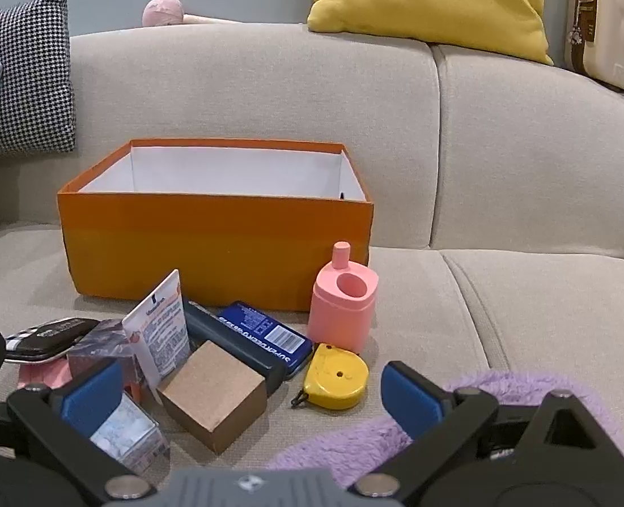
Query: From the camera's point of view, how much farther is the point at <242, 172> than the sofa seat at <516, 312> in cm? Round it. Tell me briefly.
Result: About 11 centimetres.
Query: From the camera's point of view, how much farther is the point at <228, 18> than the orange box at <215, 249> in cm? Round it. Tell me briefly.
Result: About 21 centimetres.
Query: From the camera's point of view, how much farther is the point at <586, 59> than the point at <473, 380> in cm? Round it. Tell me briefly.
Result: About 19 centimetres.
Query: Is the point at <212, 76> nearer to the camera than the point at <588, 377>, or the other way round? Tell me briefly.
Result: Looks like the point at <588, 377>.
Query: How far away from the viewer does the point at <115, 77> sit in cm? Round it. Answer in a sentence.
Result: The depth is 51 centimetres.
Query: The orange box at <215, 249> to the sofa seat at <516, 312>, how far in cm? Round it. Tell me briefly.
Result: Looks like 33 centimetres.
